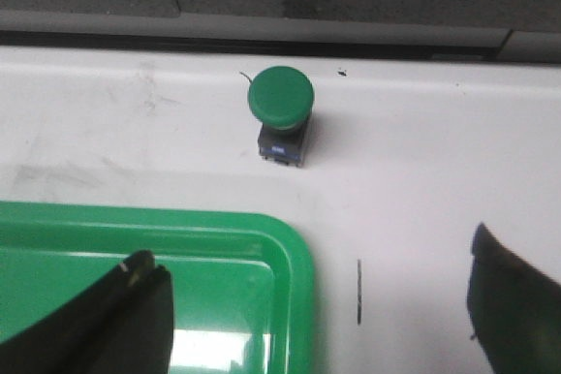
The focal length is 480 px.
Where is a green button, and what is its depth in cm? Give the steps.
Pixel: (281, 95)
Edge pixels: (248, 97), (313, 97)
Size in the image = 313 - 248 = 65 px
Actual size ~ 3.7 cm
Depth = focal length * actual size / size in the image = 480 * 3.7 / 65 = 27.3 cm
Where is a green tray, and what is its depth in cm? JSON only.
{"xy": [239, 268], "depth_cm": 30.3}
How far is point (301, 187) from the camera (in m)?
0.33
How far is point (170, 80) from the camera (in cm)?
35.6
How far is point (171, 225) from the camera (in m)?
0.28
